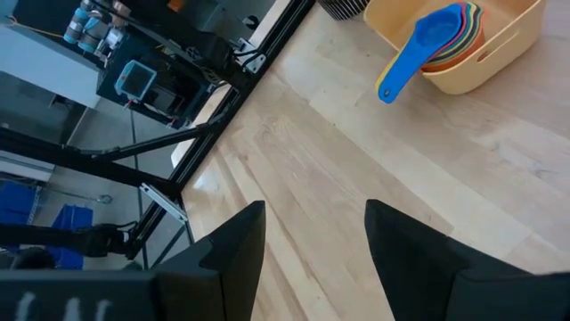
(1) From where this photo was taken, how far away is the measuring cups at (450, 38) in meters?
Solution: 0.294 m
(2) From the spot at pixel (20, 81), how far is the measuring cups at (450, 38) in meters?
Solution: 5.993 m
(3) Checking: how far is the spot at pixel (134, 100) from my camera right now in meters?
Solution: 2.563 m
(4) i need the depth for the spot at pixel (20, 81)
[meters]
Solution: 4.367 m
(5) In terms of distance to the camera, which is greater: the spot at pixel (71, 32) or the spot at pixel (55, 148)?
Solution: the spot at pixel (71, 32)
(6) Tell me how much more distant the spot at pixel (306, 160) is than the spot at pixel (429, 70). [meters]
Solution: 0.200 m
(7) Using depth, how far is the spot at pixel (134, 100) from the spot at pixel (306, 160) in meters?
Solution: 2.528 m
